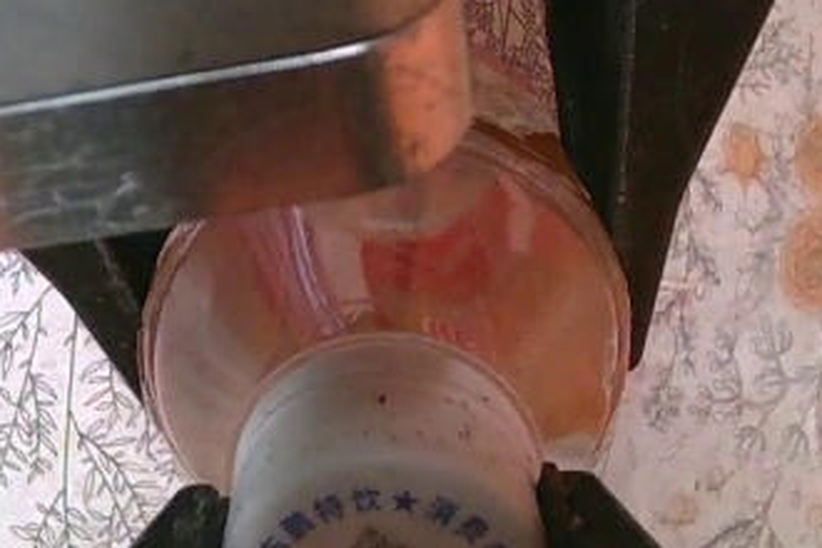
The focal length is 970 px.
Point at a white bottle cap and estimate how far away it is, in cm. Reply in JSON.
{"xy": [387, 534], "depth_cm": 8.4}
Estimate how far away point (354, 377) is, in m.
0.096
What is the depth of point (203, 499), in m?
0.092
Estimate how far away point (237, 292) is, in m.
0.119
